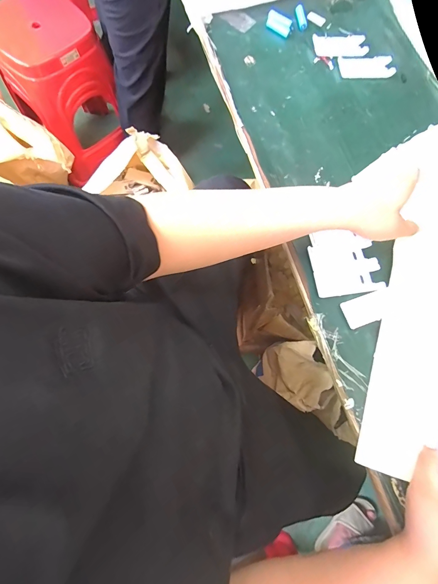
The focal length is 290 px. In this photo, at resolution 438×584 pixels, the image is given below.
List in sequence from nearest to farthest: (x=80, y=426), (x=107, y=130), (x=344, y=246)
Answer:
1. (x=80, y=426)
2. (x=344, y=246)
3. (x=107, y=130)

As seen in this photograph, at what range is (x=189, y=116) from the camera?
144.0 cm

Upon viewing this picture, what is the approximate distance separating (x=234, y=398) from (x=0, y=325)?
0.34m

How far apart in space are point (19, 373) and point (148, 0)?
831mm

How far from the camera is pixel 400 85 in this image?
1.790ft

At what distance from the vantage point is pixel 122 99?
0.90 metres

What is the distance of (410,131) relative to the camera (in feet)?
1.71

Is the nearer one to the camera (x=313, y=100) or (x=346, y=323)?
(x=346, y=323)

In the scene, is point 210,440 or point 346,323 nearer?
point 210,440

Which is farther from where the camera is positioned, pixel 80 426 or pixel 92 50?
pixel 92 50

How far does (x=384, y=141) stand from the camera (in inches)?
20.28

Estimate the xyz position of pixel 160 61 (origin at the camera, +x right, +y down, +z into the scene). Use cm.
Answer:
(-15.8, -62.5, 79.2)

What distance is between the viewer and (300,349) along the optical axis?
22.71 inches

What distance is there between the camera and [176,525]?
0.874 feet

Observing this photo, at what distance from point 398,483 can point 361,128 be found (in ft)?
1.82

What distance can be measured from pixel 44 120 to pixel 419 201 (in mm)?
1089

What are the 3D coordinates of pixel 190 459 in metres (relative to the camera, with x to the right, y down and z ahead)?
(-0.031, 0.179, 0.312)

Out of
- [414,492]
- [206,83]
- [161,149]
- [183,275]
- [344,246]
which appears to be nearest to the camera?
[414,492]

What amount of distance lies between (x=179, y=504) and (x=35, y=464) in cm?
16.6

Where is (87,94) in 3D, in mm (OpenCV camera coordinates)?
(-421, -635, 938)

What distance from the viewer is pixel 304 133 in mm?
504

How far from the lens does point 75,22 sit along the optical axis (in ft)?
2.69

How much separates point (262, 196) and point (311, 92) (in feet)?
1.06
